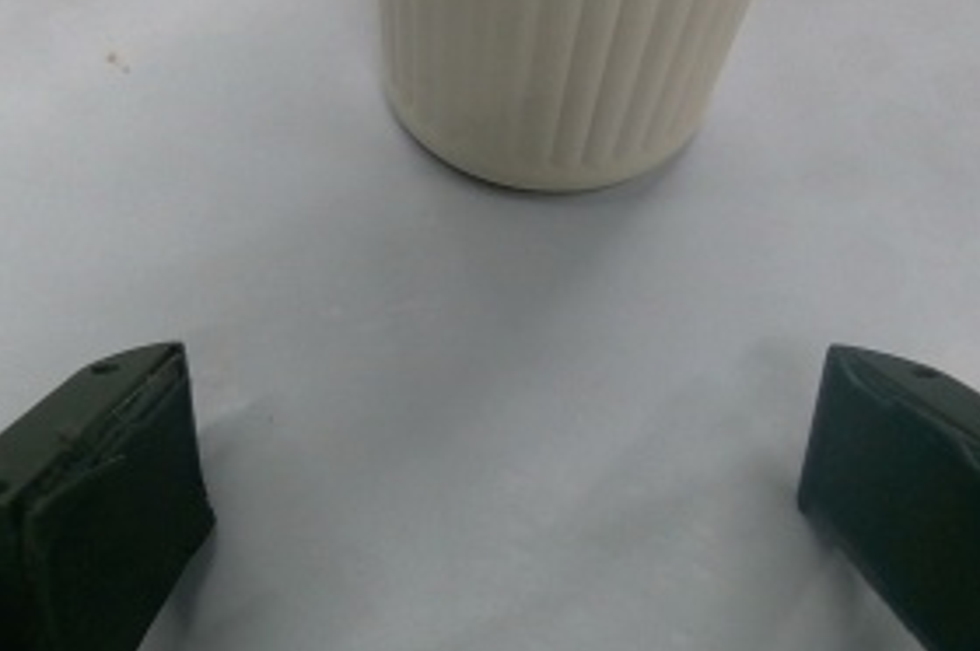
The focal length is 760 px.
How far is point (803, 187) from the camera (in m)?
0.126
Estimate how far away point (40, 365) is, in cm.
11.0
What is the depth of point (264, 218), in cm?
12.1
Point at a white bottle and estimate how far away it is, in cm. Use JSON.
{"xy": [551, 75], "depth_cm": 10.3}
